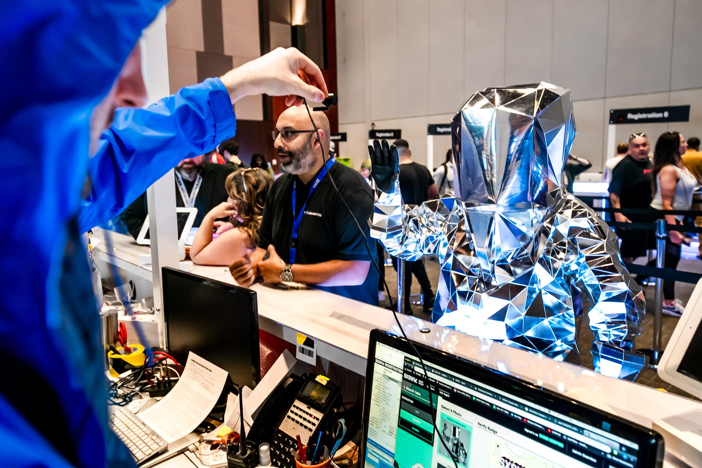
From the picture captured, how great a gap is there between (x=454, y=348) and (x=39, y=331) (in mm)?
987

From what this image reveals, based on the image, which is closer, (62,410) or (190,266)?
(62,410)

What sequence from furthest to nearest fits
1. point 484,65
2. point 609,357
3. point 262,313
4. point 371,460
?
point 484,65, point 262,313, point 609,357, point 371,460

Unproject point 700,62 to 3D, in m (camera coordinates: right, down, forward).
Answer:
(5.24, -2.57, 6.62)

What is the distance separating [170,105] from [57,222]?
787 mm

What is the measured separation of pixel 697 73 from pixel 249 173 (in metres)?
7.29

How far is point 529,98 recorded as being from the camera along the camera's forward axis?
1.21m

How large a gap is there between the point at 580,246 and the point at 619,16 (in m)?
7.86

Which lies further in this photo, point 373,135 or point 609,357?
point 373,135

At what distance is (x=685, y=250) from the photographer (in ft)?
21.8

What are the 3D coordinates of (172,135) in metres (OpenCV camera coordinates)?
(-0.38, -0.21, 0.94)

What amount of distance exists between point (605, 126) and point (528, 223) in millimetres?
7594

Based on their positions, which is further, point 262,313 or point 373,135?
point 373,135

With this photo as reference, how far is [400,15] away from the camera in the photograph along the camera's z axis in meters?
10.2

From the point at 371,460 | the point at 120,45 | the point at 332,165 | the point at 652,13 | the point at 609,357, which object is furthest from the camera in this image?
the point at 652,13

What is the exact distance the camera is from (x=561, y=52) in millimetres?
7887

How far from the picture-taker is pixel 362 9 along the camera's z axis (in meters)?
10.9

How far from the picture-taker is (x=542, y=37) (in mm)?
8070

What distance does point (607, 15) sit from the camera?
23.9 feet

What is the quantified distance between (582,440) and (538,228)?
2.51 feet

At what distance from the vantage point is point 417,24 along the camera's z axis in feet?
32.4

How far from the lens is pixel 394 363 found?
3.03 feet

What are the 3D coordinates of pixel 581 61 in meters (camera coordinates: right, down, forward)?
(4.02, -3.01, 7.70)
